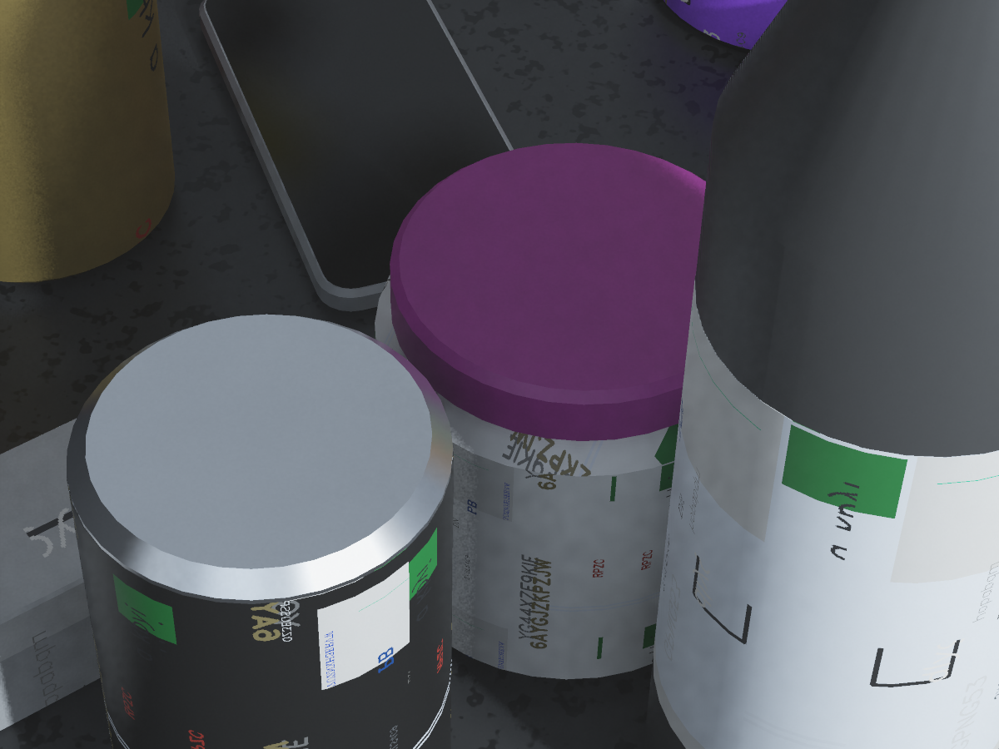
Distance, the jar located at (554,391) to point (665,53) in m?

Just about 0.256 m.

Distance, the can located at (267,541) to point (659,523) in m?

Just about 0.108 m.

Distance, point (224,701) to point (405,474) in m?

Just about 0.056 m.

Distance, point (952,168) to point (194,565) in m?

Just about 0.156 m.

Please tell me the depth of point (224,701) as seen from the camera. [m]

Estimated at 0.445 m.

